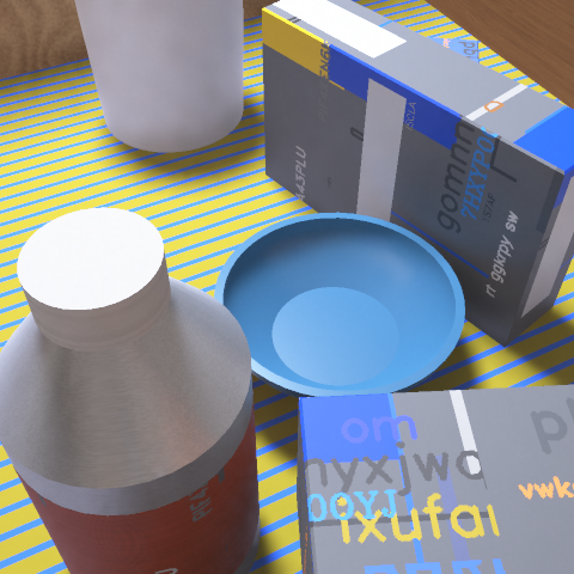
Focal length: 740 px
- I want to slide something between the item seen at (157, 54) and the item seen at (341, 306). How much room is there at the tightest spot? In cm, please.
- 10 centimeters
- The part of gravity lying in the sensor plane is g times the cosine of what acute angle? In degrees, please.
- 47 degrees
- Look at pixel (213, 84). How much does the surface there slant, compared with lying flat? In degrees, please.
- 88 degrees
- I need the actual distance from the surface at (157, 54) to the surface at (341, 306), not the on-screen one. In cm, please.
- 15 centimeters
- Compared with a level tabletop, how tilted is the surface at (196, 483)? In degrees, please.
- 89 degrees
